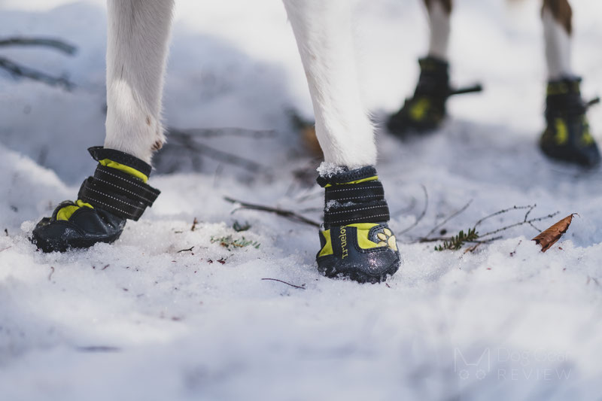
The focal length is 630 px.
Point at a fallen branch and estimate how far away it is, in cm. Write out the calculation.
Position in the image: (480, 237)
Edge pixels: (418, 241), (557, 211)
Span in pixels = sqrt((557 - 418)^2 + (241 - 211)^2) = 142 px
True span ≈ 12.0 cm
Depth = focal length * true span / span in pixels = 630 * 12.0 / 142 = 53.2 cm
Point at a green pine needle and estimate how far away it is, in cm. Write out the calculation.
Position in the image: (458, 240)
Edge pixels: (435, 250), (477, 232)
Span in pixels = sqrt((477 - 435)^2 + (250 - 232)^2) = 46 px
True span ≈ 3.8 cm
Depth = focal length * true span / span in pixels = 630 * 3.8 / 46 = 52.0 cm
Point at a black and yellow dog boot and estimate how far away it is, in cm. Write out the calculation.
Position in the image: (98, 205)
Edge pixels: (43, 250), (147, 164)
Span in pixels = sqrt((147 - 43)^2 + (250 - 164)^2) = 135 px
True span ≈ 10.6 cm
Depth = focal length * true span / span in pixels = 630 * 10.6 / 135 = 49.5 cm
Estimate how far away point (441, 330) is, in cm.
38.3
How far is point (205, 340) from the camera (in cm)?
36.7
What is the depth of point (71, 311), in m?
0.40
